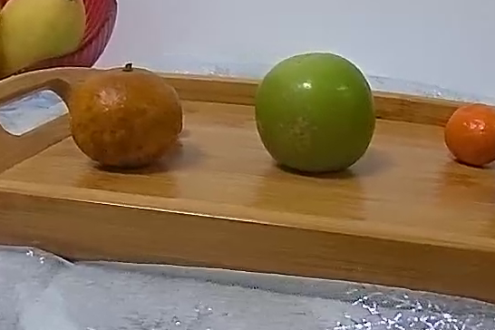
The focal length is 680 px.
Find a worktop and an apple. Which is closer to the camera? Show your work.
Worktop: pixel (87, 328), depth ≈ 20.9 cm
Apple: pixel (315, 112), depth ≈ 29.9 cm
Compare the depths: 20.9 < 29.9
Closer: worktop
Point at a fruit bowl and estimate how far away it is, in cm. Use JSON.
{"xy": [96, 20], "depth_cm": 56.6}
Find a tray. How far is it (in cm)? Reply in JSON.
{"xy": [250, 247], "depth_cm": 22.3}
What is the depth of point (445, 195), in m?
0.302
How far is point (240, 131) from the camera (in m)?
0.384
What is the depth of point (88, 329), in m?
0.208
